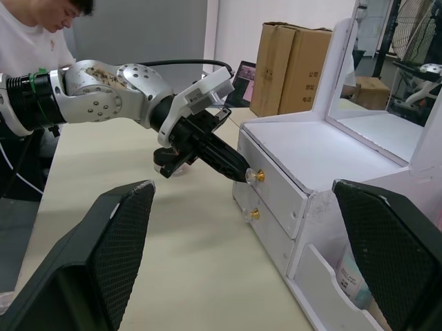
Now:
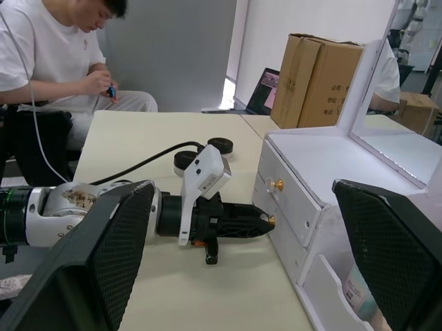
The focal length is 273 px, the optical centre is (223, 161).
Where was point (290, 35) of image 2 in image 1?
[264, 24]
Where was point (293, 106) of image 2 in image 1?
[272, 96]
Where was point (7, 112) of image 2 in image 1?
out of view
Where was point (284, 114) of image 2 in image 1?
[263, 105]
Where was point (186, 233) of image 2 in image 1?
moved
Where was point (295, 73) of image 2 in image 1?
[271, 62]
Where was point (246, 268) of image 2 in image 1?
[233, 265]
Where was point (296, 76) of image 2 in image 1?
[272, 65]
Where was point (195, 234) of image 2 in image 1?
moved
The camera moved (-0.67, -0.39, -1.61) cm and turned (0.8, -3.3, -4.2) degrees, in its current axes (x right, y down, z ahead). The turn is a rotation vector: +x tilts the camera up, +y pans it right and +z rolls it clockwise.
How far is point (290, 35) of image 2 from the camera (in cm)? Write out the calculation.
Same point in image 1: (264, 24)
Lens distortion: small
Without the rotation = (264, 24) rotated by (-0.8, 3.3, 4.2) degrees = (290, 31)
Disparity in y = 31 − 35 = -4 px, too small to triangulate
Depth ≈ 70.0 cm
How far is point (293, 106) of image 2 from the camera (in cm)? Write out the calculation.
Same point in image 1: (272, 96)
Lens distortion: small
Without the rotation = (272, 96) rotated by (-0.8, 3.3, 4.2) degrees = (293, 104)
Disparity in y = 104 − 106 = -2 px, too small to triangulate
Depth ≈ 68.8 cm
